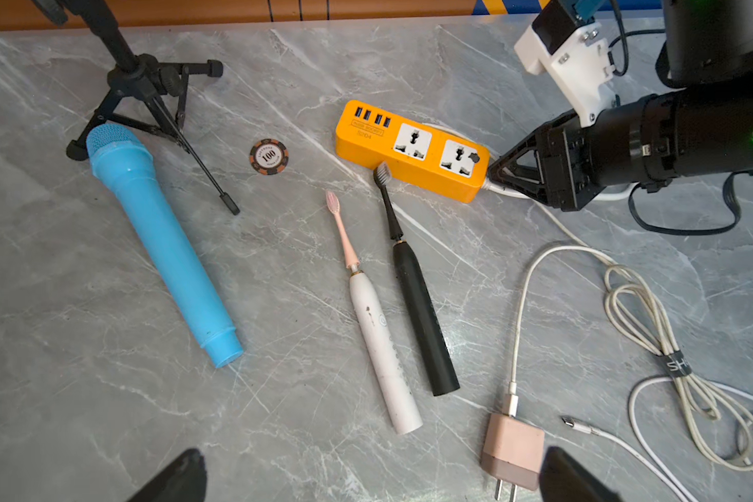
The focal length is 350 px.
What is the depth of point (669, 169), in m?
0.243
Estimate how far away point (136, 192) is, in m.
0.300
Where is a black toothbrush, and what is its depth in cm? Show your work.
Pixel: (422, 316)
Opposite edges: (376, 168), (447, 393)
Size in pixels = √((447 − 376)² + (393 − 168)²) = 236 px
Actual size ≈ 21.6 cm
Distance = focal length × actual size ÷ size in pixels = 350 × 21.6 ÷ 236 = 32.0 cm
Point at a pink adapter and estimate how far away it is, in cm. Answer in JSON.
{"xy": [512, 452], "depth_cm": 28.1}
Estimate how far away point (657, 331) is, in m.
0.350
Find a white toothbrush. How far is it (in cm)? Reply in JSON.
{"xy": [379, 342], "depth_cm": 30.0}
